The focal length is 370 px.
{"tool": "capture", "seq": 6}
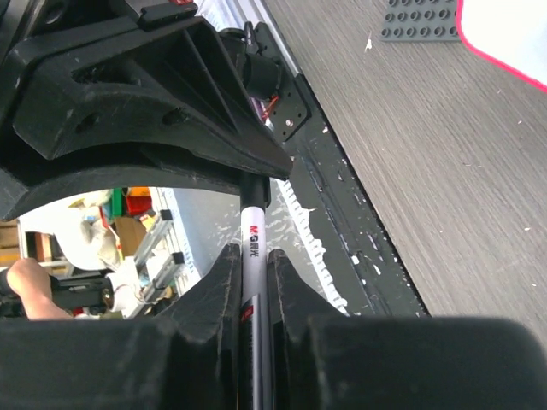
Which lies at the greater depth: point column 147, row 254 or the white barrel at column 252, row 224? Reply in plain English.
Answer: Between point column 147, row 254 and the white barrel at column 252, row 224, the object deeper in the scene is point column 147, row 254.
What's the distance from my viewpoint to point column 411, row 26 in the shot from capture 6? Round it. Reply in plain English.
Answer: Point column 411, row 26 in the shot from capture 6 sits 40 centimetres from the camera.
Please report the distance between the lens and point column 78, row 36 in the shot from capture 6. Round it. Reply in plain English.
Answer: The picture puts point column 78, row 36 in the shot from capture 6 at a depth of 9 centimetres.
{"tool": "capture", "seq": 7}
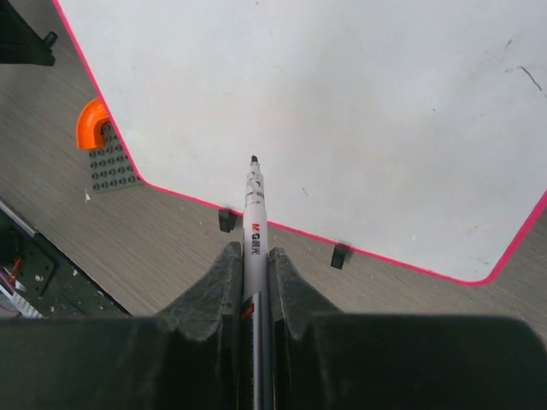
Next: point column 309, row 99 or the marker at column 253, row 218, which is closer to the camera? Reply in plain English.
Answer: When point column 309, row 99 and the marker at column 253, row 218 are compared by distance to the camera, the closer is the marker at column 253, row 218.
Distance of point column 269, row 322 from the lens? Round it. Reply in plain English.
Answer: The picture puts point column 269, row 322 at a depth of 11 centimetres.
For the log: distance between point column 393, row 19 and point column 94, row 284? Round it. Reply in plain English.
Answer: The direct distance between point column 393, row 19 and point column 94, row 284 works out to 52 centimetres.
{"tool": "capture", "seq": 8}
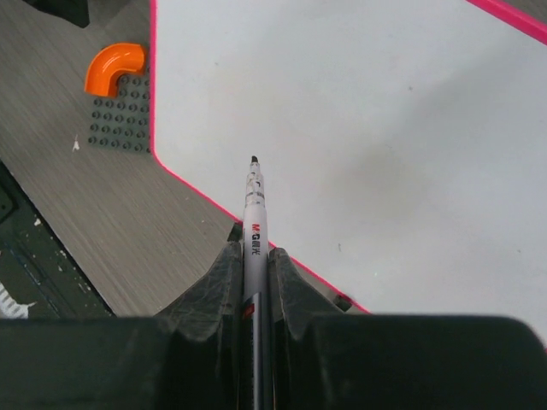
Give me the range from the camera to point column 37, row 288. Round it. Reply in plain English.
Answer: The z-distance from the camera to point column 37, row 288 is 49 centimetres.
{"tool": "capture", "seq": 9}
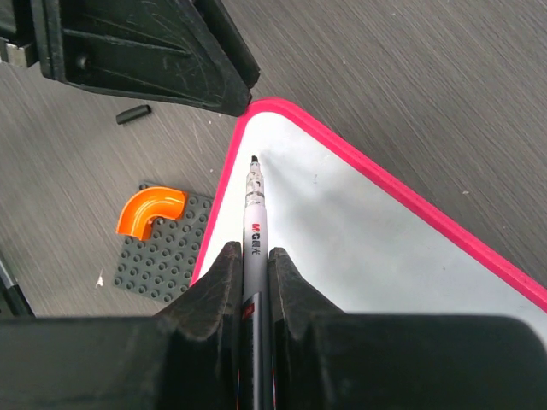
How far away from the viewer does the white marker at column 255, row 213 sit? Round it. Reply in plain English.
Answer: In this image, the depth of the white marker at column 255, row 213 is roughly 15 centimetres.
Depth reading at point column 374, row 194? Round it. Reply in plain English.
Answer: Point column 374, row 194 is at a depth of 16 centimetres.
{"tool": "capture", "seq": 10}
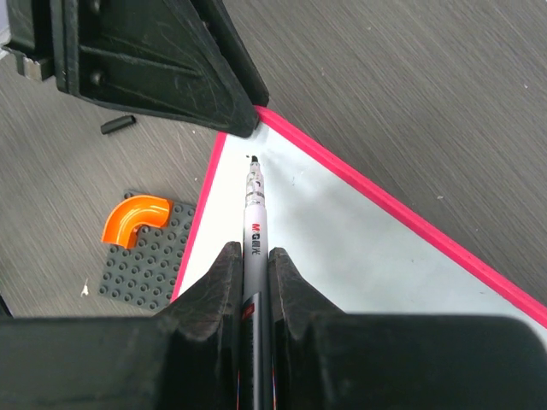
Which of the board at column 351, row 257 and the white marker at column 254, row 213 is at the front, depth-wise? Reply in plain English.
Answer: Between the board at column 351, row 257 and the white marker at column 254, row 213, the lens is nearest to the white marker.
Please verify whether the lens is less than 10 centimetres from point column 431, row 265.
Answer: no
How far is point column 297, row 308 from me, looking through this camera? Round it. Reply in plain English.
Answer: Looking through the camera, point column 297, row 308 is about 8 centimetres away.
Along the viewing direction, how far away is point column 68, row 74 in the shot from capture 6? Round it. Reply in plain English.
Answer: In camera coordinates, point column 68, row 74 in the shot from capture 6 has a depth of 8 centimetres.
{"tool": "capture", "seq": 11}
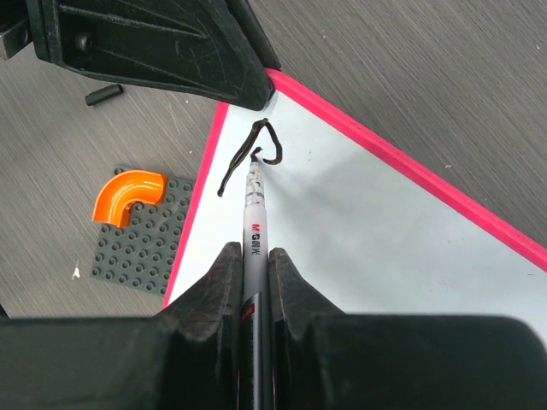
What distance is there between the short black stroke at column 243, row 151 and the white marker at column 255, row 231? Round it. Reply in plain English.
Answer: A string stretched from the short black stroke at column 243, row 151 to the white marker at column 255, row 231 would measure 5 centimetres.
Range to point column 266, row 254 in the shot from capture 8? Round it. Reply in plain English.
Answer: From where the picture was taken, point column 266, row 254 in the shot from capture 8 is about 14 centimetres away.
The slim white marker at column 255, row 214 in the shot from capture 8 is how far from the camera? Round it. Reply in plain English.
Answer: Along the camera's viewing axis, the slim white marker at column 255, row 214 in the shot from capture 8 is 15 centimetres out.
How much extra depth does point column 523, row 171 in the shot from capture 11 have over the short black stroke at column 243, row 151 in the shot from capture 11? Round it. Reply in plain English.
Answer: The depth of point column 523, row 171 in the shot from capture 11 exceeds that of the short black stroke at column 243, row 151 in the shot from capture 11 by 19 centimetres.
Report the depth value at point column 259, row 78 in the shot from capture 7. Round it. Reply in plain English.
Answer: From where the picture was taken, point column 259, row 78 in the shot from capture 7 is about 29 centimetres away.
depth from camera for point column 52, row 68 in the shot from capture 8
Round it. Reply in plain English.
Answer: The estimated depth of point column 52, row 68 in the shot from capture 8 from the camera is 48 centimetres.
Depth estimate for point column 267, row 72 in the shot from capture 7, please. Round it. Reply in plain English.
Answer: The z-distance from the camera to point column 267, row 72 in the shot from capture 7 is 28 centimetres.
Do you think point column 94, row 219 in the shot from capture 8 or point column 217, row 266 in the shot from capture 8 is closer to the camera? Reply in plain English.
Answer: In the comparison between point column 94, row 219 in the shot from capture 8 and point column 217, row 266 in the shot from capture 8, the closer to the camera is point column 217, row 266 in the shot from capture 8.
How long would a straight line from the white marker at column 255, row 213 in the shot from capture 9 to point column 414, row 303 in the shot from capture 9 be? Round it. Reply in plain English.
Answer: The segment joining the white marker at column 255, row 213 in the shot from capture 9 and point column 414, row 303 in the shot from capture 9 has a length of 9 centimetres.
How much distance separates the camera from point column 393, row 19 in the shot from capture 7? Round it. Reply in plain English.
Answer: The camera is separated from point column 393, row 19 in the shot from capture 7 by 22 centimetres.
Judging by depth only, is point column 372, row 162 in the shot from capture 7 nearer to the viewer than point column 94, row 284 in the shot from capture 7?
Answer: yes
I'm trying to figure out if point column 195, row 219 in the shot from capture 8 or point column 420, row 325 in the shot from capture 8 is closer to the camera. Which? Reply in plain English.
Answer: Comparing point column 195, row 219 in the shot from capture 8 with point column 420, row 325 in the shot from capture 8, the nearer to the camera is point column 420, row 325 in the shot from capture 8.
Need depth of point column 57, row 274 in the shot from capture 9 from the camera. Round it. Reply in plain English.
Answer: Seen from the camera, point column 57, row 274 in the shot from capture 9 lies at a depth of 44 centimetres.
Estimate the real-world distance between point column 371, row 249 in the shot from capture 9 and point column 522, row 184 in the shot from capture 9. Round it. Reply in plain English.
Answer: Measured point to point, point column 371, row 249 in the shot from capture 9 and point column 522, row 184 in the shot from capture 9 are 28 centimetres apart.
